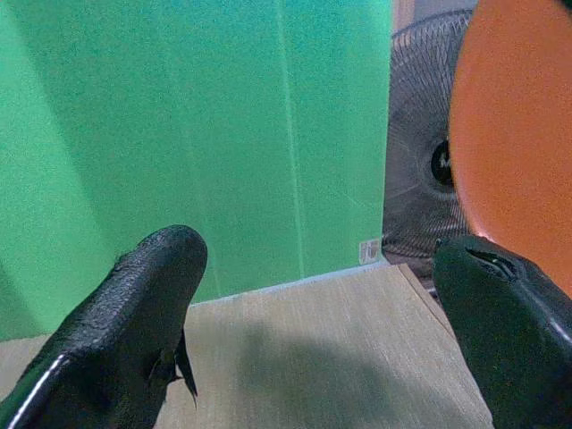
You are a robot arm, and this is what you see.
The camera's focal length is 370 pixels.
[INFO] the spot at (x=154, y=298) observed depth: 6.9 centimeters
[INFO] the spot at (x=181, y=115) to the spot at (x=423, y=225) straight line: 57.0 centimeters
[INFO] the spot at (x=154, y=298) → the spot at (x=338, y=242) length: 31.8 centimeters
